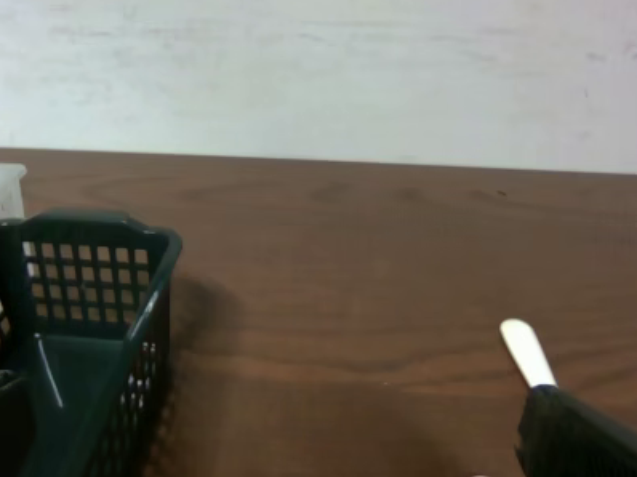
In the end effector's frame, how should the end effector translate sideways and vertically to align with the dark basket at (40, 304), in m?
Move 0.155 m to the left and 0.116 m down.
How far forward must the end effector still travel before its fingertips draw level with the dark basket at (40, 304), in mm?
About 218 mm.
